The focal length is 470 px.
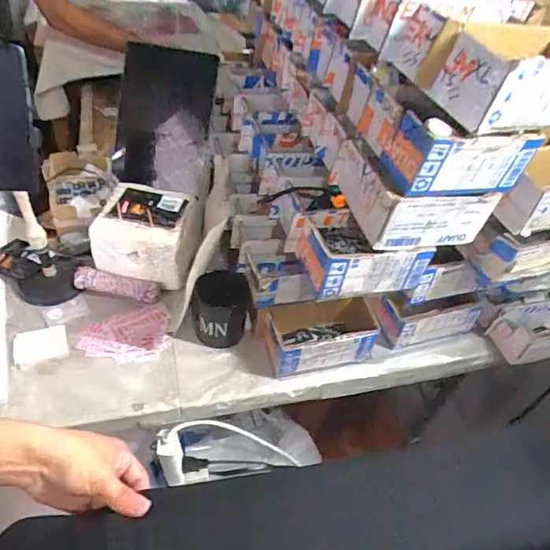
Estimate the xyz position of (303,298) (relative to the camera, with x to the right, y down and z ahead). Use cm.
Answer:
(4.3, 3.5, 70.2)

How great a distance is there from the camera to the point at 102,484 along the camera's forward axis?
1.446 feet

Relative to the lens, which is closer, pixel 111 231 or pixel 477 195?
pixel 477 195

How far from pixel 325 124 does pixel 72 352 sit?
0.507 metres

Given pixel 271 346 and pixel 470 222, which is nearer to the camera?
pixel 470 222

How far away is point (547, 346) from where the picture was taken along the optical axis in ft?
2.458

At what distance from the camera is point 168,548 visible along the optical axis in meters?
0.422

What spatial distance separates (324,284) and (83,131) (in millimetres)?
1254

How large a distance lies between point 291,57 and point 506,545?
67.9cm

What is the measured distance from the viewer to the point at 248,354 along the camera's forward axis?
734 mm

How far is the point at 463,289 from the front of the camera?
2.484 feet

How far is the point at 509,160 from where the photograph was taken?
52.8 centimetres

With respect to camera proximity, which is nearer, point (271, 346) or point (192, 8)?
point (271, 346)

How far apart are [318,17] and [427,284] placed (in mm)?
418

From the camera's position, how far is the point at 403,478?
1.514ft

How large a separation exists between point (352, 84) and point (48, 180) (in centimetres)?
62.9

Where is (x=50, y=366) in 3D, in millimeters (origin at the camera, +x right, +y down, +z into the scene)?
(-332, 134, 696)

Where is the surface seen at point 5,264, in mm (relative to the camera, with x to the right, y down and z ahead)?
(-471, -19, 825)

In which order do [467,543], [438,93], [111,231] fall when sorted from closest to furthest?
[467,543] < [438,93] < [111,231]

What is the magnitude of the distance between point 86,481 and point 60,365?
0.989 ft

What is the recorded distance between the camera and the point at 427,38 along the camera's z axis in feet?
1.702

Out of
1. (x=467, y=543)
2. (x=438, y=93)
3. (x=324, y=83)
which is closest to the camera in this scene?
(x=467, y=543)

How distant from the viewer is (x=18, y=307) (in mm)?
770
